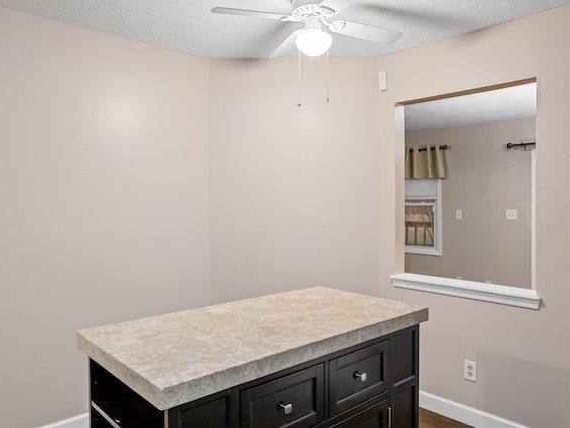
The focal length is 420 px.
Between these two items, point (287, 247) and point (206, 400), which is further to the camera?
point (287, 247)

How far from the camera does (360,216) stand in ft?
9.38

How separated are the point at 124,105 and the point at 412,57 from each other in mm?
1816

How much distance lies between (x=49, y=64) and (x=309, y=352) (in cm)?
205

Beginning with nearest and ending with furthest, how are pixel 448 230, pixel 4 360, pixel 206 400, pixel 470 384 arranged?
pixel 206 400 → pixel 4 360 → pixel 470 384 → pixel 448 230

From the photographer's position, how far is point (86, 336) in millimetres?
1342

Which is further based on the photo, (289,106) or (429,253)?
(429,253)

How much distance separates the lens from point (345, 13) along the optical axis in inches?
85.9

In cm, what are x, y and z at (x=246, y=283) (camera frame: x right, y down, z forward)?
(-26, 48, 294)

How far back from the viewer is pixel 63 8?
212cm

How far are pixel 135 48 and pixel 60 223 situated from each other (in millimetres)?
1139

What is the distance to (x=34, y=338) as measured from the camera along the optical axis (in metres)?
2.22

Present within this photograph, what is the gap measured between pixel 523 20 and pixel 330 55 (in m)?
1.12

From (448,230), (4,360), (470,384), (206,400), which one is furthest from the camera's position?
(448,230)

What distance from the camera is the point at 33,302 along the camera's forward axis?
2.22 metres

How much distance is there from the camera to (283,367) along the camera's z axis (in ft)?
3.98

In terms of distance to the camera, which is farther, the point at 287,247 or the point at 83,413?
the point at 287,247

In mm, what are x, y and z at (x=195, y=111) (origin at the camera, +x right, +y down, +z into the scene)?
(-608, -697, 2881)

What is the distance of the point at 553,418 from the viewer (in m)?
2.21

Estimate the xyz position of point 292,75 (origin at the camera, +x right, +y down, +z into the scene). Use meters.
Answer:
(0.05, -0.94, 2.88)

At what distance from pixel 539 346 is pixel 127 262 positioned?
2.36 m

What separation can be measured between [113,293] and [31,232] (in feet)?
1.88

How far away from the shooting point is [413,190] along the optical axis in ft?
17.5
